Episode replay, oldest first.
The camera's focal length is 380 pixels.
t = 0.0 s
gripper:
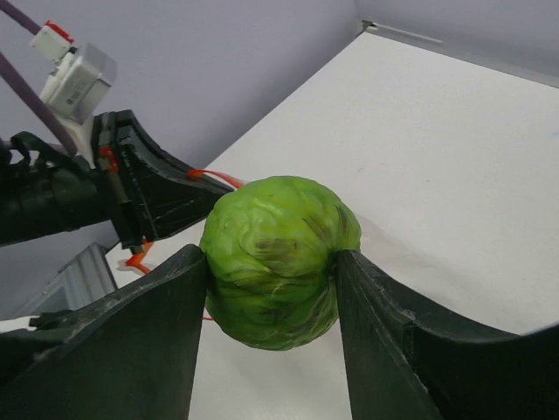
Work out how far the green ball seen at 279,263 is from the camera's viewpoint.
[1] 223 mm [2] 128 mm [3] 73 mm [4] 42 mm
2
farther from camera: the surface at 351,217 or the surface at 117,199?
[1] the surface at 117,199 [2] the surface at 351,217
1
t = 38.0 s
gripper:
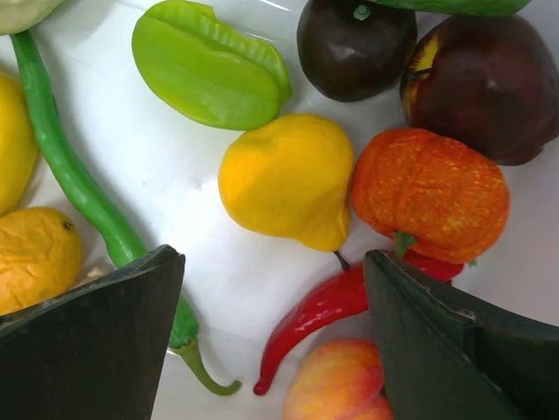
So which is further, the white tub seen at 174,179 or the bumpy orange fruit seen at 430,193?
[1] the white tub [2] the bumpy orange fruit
1
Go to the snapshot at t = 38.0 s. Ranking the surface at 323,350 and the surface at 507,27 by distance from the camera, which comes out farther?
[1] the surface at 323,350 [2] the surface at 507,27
1
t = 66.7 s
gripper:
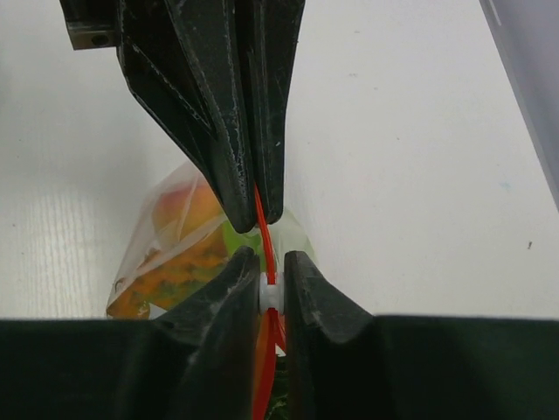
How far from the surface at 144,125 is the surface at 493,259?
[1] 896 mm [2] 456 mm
2
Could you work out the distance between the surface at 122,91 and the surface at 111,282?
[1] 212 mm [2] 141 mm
1
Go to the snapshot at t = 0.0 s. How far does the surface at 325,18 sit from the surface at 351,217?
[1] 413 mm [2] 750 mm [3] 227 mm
2
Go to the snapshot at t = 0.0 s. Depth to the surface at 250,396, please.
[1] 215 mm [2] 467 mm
2
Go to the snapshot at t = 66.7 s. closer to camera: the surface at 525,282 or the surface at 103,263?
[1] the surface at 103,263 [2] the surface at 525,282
1
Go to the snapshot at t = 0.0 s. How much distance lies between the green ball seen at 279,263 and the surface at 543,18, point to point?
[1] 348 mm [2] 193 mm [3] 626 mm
3
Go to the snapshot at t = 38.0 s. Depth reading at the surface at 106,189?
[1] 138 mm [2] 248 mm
2
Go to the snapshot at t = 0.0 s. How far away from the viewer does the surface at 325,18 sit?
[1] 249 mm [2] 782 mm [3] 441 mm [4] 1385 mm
2
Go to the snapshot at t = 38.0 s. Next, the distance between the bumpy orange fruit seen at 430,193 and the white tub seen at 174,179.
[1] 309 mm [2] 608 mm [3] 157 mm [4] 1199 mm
3
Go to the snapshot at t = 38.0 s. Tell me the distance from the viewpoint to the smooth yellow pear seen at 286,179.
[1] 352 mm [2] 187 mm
2
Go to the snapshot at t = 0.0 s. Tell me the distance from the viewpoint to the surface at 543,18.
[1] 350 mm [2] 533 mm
2
